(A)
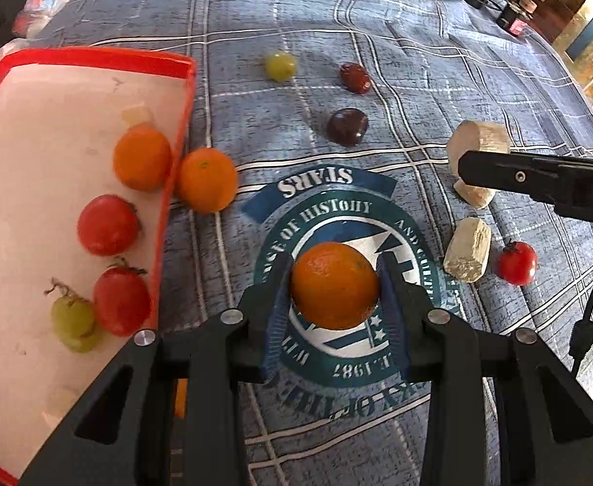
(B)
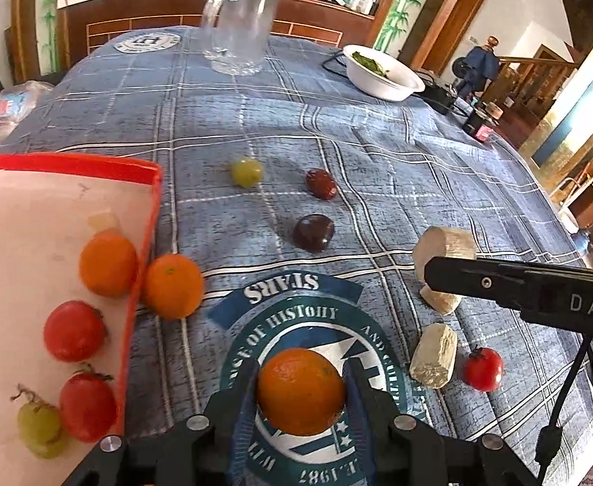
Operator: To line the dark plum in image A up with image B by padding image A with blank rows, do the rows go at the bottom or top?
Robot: Top
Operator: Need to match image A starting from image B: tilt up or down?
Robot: Down
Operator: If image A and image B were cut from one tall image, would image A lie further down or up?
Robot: Down
